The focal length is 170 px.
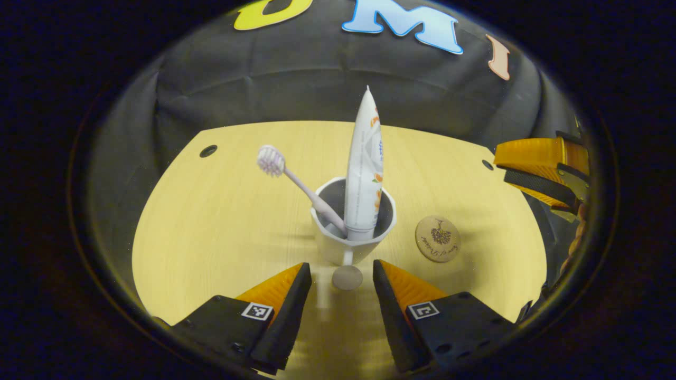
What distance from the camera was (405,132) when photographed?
0.482m

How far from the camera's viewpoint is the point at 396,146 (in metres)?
0.417

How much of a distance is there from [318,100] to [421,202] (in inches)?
18.37

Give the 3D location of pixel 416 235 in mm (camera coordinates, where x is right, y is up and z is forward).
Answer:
(128, -76, 248)

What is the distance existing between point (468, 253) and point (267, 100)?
729mm

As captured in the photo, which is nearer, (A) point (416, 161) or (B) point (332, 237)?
(B) point (332, 237)

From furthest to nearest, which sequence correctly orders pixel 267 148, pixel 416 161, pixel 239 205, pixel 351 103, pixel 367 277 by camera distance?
pixel 351 103 > pixel 416 161 > pixel 239 205 > pixel 367 277 > pixel 267 148

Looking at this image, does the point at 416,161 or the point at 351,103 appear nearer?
the point at 416,161

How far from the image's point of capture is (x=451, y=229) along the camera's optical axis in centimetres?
25.5

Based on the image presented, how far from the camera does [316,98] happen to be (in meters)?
0.468

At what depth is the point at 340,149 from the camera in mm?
384

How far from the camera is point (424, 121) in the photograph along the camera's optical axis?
0.496 metres

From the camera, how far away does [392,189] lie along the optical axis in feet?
1.026

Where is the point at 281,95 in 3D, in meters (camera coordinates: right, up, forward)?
(-0.191, 0.373, 0.451)

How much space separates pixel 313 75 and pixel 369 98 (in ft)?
1.440

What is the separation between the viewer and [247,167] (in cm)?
32.1

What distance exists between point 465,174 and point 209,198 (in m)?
0.620

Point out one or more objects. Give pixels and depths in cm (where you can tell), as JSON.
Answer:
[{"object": "pale toothbrush", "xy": [296, 182]}, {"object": "round cork coaster", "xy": [437, 238], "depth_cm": 24.3}, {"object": "white toothpaste tube", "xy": [364, 163], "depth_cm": 13.4}, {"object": "white cup", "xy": [353, 244], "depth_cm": 12.9}, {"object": "wooden desktop", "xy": [222, 221], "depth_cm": 23.2}]
